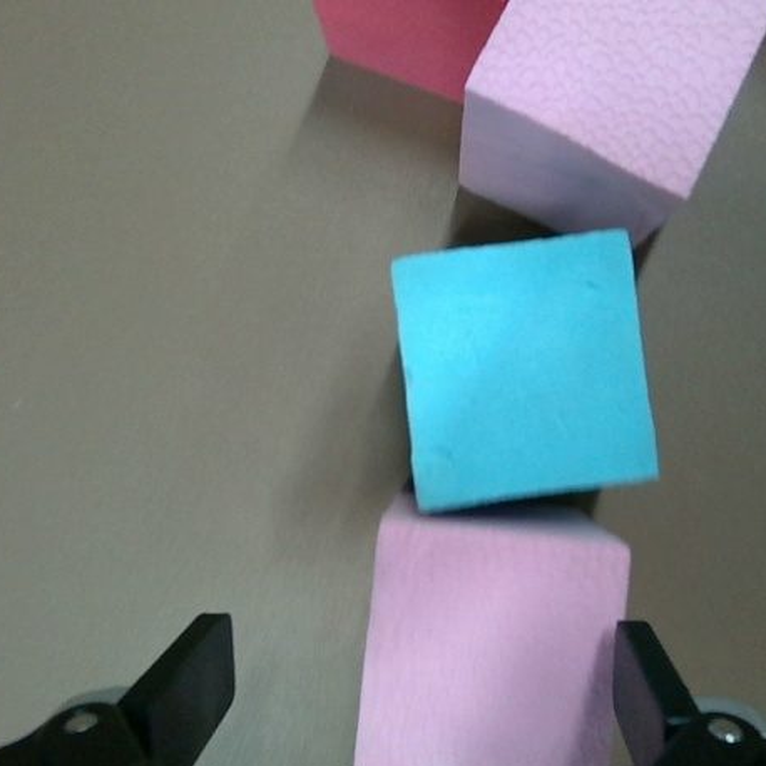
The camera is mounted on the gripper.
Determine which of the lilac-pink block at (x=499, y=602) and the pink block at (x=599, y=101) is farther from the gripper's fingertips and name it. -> pink block
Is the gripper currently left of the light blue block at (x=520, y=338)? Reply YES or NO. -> YES
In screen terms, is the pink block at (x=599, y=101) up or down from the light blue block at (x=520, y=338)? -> up
